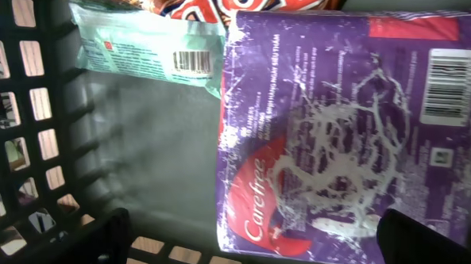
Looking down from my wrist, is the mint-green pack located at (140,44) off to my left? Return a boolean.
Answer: True
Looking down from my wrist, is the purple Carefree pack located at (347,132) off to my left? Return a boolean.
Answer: False
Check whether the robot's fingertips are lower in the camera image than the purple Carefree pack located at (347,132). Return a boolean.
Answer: True
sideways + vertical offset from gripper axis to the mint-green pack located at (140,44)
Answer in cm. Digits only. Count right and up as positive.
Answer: (-7.0, 5.1)
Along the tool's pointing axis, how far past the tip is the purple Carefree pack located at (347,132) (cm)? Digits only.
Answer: 4.2
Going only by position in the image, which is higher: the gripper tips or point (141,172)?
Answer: Point (141,172)
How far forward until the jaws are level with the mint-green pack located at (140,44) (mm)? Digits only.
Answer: 96
